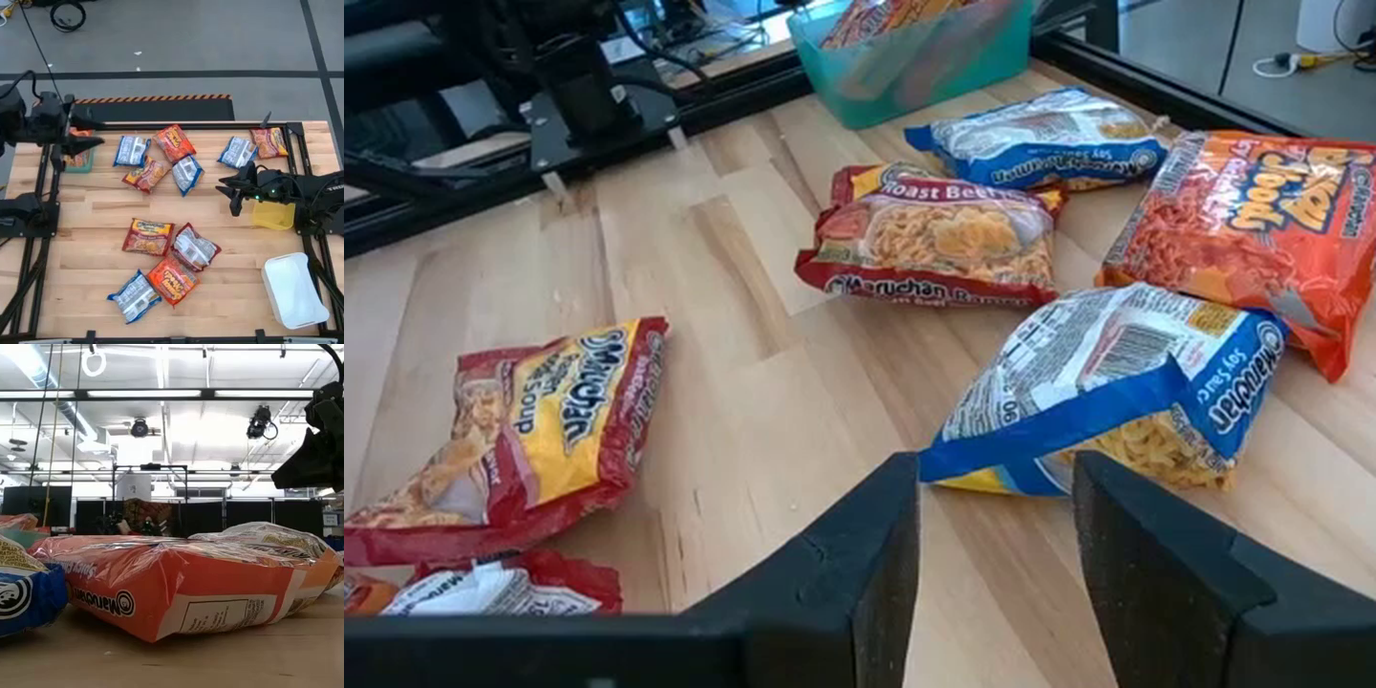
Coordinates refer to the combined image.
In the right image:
Counting only the direction the gripper points, the blue-and-white packet @ (1110, 389) is ahead of the jaw tips by ten centimetres.
The lateral move that lines the hand up with the blue-and-white packet @ (1110, 389) is four centimetres to the right.
